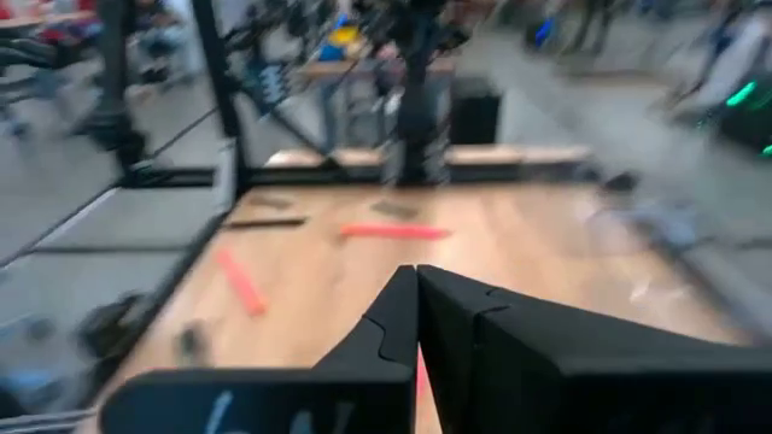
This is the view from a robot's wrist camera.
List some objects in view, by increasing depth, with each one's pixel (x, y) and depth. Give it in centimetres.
1. small black object: [104, 333], 42.9 cm
2. small black object: [192, 342], 46.2 cm
3. red marker: [253, 303], 51.8 cm
4. red marker: [380, 230], 66.3 cm
5. small black object: [402, 212], 71.1 cm
6. small black object: [625, 182], 74.3 cm
7. small black object: [276, 203], 75.4 cm

